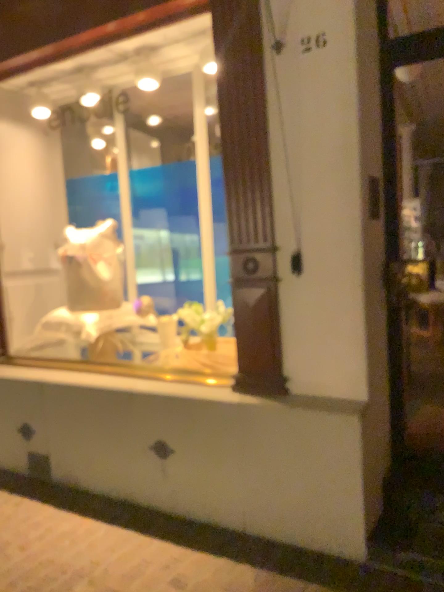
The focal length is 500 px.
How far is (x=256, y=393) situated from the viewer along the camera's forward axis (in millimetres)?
2564

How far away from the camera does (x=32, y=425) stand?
330 cm

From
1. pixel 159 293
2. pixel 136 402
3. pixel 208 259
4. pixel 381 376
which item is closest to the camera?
pixel 381 376

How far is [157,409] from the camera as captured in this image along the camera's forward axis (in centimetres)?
275

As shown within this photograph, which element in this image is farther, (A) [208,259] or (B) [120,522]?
(A) [208,259]

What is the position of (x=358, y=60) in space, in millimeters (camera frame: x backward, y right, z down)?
(-2355, 643, -1074)

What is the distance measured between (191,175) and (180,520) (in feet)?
7.47

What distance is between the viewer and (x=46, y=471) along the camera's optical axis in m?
3.27

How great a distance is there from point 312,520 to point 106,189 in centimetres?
290

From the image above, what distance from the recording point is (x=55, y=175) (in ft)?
14.2

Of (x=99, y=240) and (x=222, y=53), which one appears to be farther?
(x=99, y=240)

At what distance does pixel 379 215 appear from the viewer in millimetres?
2562

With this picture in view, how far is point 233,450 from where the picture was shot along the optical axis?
100.0 inches

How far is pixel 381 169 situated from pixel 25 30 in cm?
233

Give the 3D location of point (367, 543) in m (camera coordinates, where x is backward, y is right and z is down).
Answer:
(-2.31, 0.67, 1.16)

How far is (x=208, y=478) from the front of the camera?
263 cm

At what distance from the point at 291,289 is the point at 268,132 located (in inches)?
30.1

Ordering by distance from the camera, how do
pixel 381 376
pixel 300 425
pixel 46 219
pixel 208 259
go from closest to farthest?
1. pixel 300 425
2. pixel 381 376
3. pixel 208 259
4. pixel 46 219

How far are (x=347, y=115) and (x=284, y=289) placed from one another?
33.2 inches

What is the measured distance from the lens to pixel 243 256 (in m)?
2.53

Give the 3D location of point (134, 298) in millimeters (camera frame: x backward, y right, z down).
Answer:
(-4039, -698, 71)

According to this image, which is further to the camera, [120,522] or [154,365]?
[154,365]

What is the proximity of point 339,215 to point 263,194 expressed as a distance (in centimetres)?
40
